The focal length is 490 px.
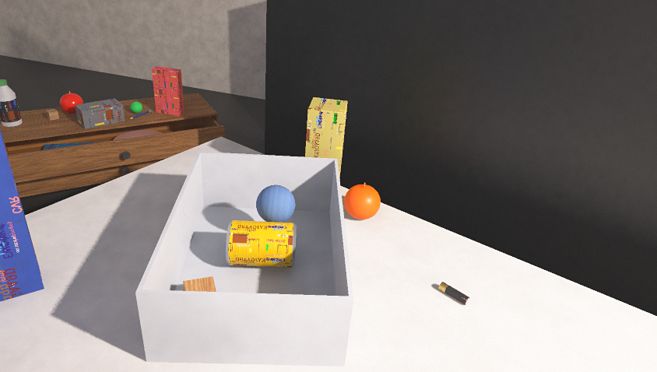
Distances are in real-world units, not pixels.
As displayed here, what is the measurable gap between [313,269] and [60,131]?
123.1cm

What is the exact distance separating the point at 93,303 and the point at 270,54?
31.44 inches

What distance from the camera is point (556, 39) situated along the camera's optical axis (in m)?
0.886

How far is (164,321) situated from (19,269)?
0.870ft

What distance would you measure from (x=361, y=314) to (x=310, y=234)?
0.212 metres

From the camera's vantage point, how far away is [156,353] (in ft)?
2.062

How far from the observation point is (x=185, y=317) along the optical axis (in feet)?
1.965

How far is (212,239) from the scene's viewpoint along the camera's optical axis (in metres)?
0.868

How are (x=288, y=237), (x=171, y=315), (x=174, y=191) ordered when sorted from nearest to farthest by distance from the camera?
(x=171, y=315) → (x=288, y=237) → (x=174, y=191)

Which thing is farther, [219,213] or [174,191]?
[174,191]

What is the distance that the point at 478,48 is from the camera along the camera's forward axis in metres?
0.973

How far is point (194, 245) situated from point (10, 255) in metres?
0.269

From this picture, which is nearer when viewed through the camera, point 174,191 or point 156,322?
point 156,322

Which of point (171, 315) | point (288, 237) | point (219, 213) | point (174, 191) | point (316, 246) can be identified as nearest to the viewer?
point (171, 315)

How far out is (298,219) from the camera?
942 mm

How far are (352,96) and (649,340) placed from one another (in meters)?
0.771

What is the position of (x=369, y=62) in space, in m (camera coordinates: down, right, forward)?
(-0.286, 0.095, 1.128)

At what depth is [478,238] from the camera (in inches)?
44.68

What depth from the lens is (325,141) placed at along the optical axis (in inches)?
37.48

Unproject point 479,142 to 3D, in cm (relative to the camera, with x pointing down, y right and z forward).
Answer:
(-9.4, 32.5, 104.4)

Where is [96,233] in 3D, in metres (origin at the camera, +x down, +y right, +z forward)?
(0.083, -0.411, 0.863)

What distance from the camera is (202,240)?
0.862m

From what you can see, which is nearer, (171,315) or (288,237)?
(171,315)
